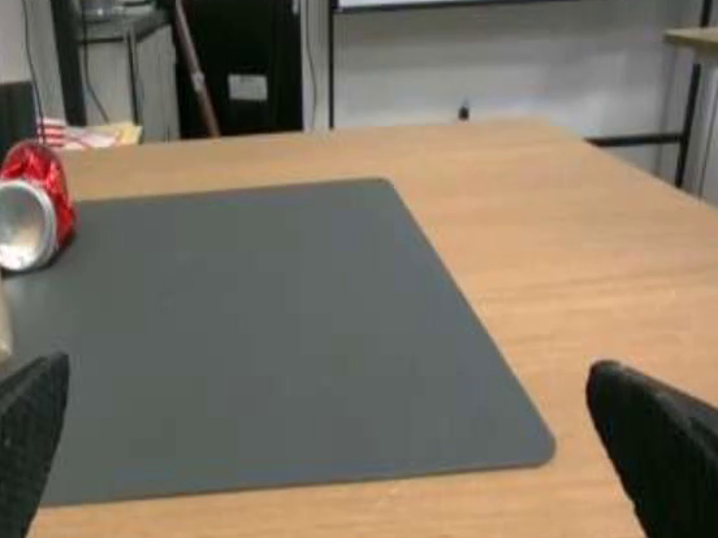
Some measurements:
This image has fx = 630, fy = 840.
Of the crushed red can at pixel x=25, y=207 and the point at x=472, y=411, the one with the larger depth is the crushed red can at pixel x=25, y=207.
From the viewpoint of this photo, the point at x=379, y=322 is 13.6 in away.
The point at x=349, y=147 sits 28.6 in from the camera.
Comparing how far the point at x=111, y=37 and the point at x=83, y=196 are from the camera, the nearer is the point at x=83, y=196.
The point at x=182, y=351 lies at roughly 12.7 in from the camera.
